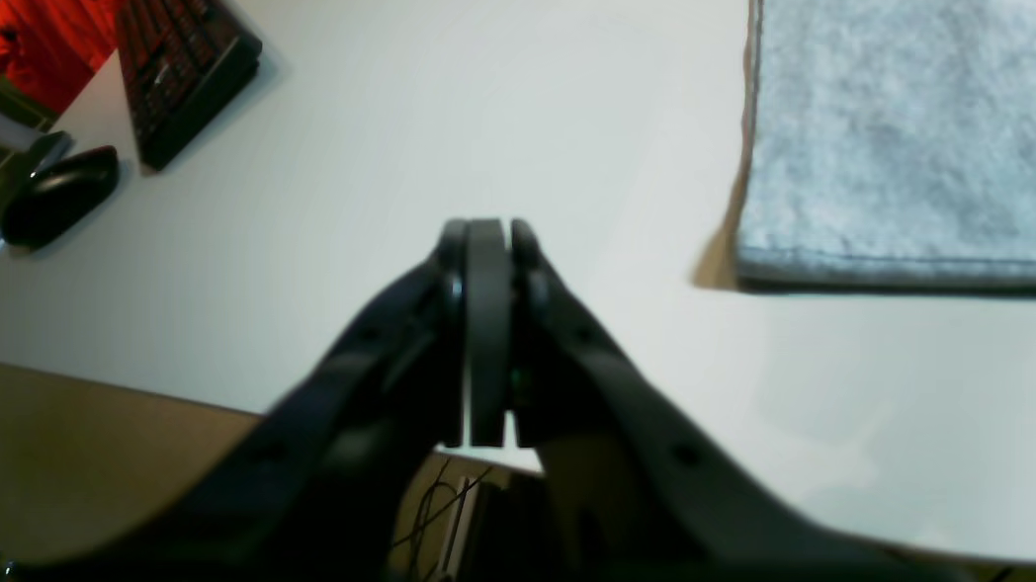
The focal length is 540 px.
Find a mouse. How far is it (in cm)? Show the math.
Position in the image: (59, 195)
Edge pixels: (4, 237), (116, 152)
Span in pixels = √((116 - 4)² + (237 - 152)²) = 141 px
Real span ≈ 10.9 cm
Depth = focal length · real span / span in pixels = 540 · 10.9 / 141 = 41.7 cm
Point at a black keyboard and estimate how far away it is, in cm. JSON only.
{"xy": [181, 57], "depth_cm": 41.5}
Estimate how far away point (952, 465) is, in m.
0.116
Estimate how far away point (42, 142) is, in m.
0.524
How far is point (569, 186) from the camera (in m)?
0.207
